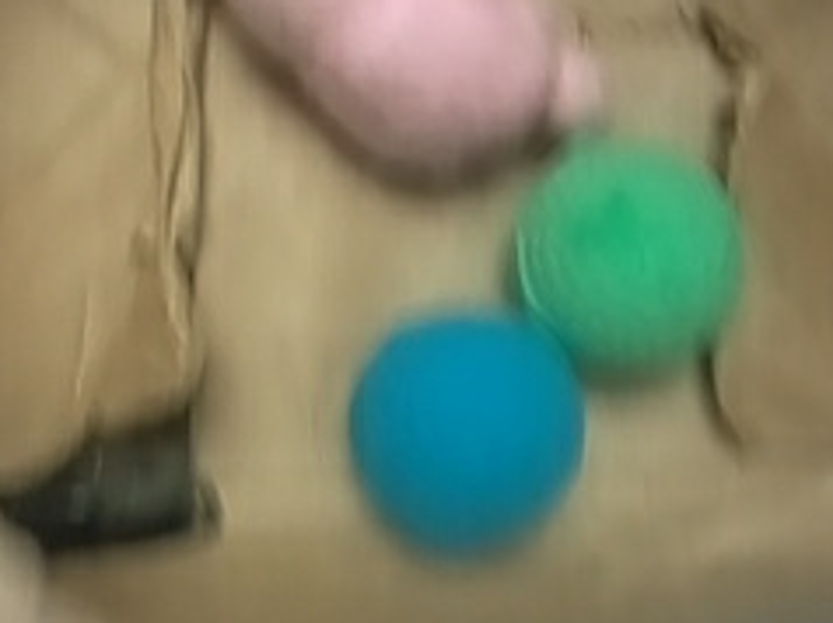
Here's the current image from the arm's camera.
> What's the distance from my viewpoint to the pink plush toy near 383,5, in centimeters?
about 18.9 centimeters
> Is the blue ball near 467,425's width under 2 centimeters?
no
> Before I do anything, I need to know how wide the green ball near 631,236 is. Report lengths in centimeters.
about 3.8 centimeters
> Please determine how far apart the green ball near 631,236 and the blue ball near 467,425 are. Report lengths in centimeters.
about 4.2 centimeters
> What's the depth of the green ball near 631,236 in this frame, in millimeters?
about 193 millimeters
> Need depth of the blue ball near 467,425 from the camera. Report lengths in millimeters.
about 191 millimeters
